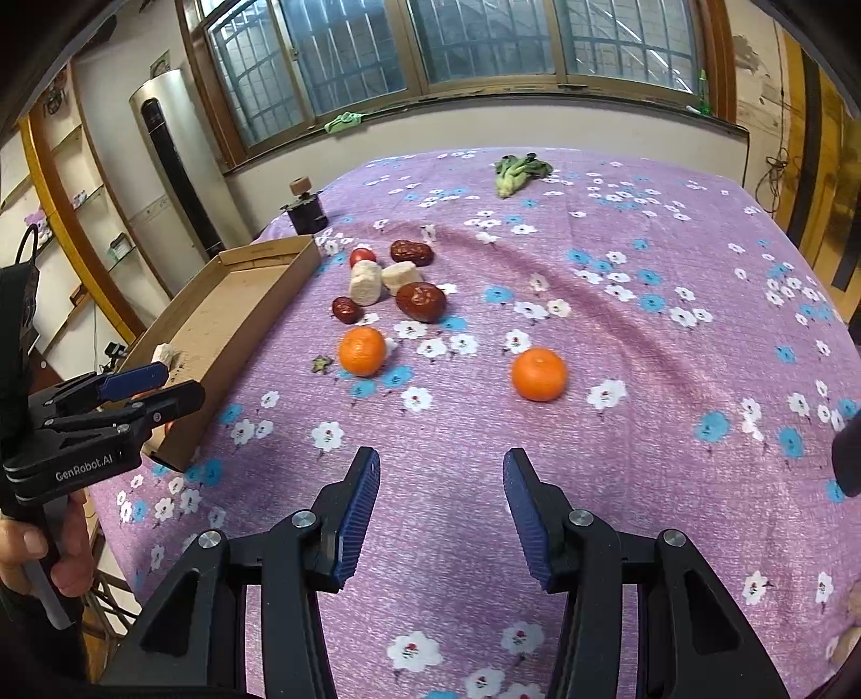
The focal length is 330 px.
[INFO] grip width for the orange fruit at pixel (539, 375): 34 mm
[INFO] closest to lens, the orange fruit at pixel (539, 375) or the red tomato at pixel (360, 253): the orange fruit
